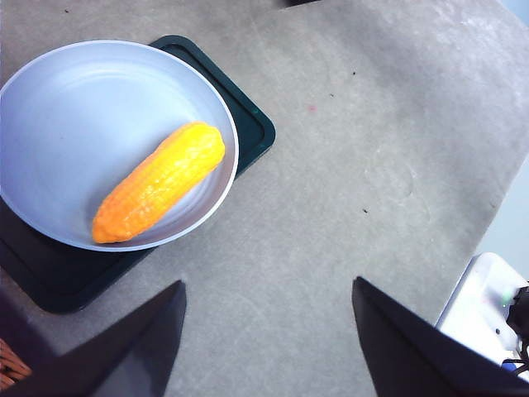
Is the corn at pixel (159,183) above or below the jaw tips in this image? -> In the image, the corn at pixel (159,183) is above the jaw tips.
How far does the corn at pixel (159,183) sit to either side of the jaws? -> In the left-right direction, the corn at pixel (159,183) is displaced from the claw by 3.5in to the left.
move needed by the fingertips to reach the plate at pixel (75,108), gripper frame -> The hand-frame displacement from the fingertips to the plate at pixel (75,108) is 6.8in to the left, 1.1in up and 9.3in forward.
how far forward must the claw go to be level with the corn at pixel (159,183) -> Looking down the gripper's axis, the fingertips are behind the corn at pixel (159,183) by 6.8in.
